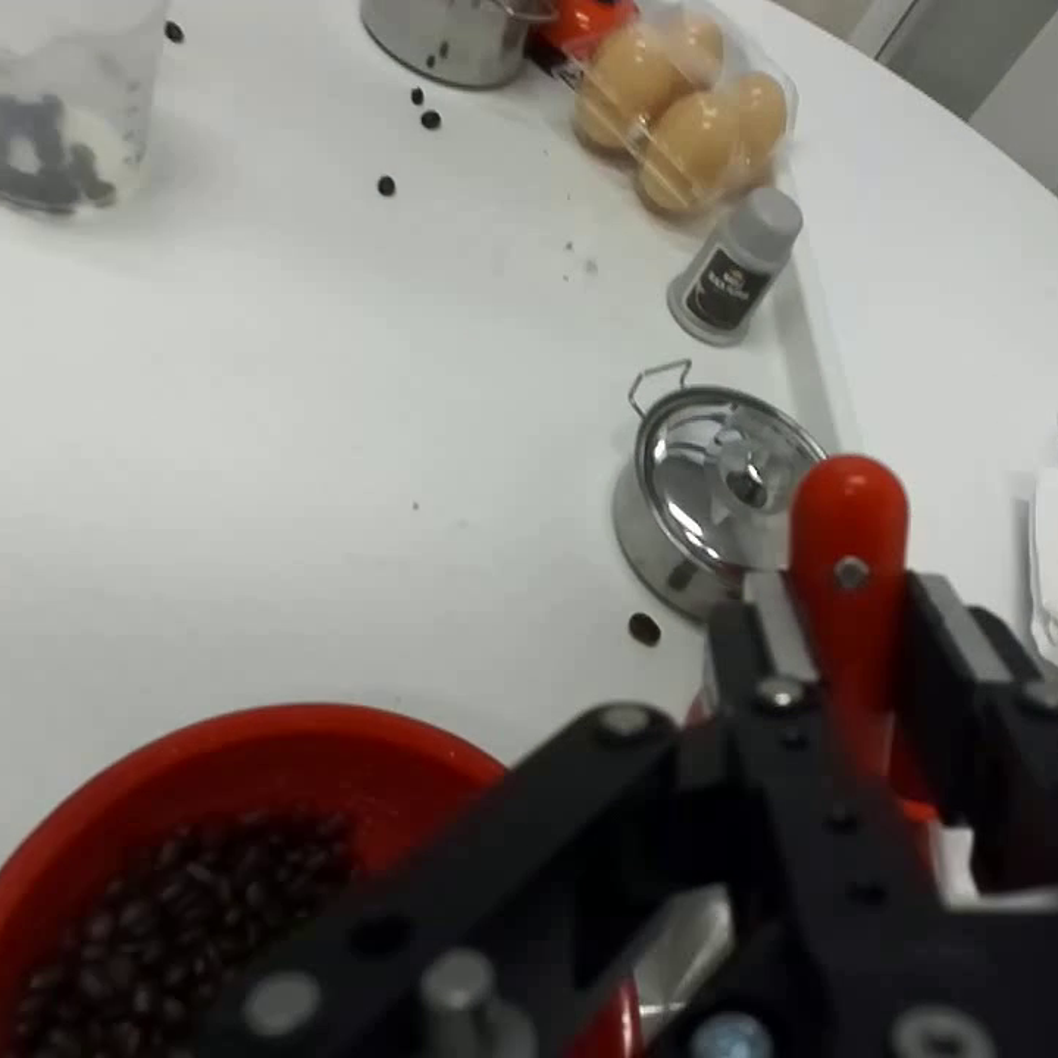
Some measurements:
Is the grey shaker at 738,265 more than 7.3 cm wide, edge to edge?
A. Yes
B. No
B
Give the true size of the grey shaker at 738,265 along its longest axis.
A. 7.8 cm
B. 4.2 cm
A
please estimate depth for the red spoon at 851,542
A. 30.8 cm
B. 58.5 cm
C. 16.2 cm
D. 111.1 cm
C
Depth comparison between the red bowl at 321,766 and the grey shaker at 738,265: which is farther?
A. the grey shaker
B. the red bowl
A
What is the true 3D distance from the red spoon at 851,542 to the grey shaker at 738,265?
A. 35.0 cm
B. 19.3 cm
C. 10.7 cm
A
